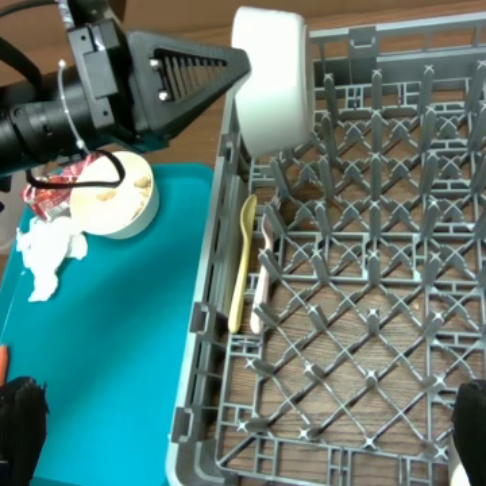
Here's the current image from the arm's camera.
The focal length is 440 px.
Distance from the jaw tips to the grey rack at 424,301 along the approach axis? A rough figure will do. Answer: 31 centimetres.
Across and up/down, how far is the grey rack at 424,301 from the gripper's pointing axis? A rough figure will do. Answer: Right by 18 centimetres, down by 17 centimetres.
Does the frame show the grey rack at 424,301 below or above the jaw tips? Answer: Above.
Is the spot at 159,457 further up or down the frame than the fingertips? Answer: Down.
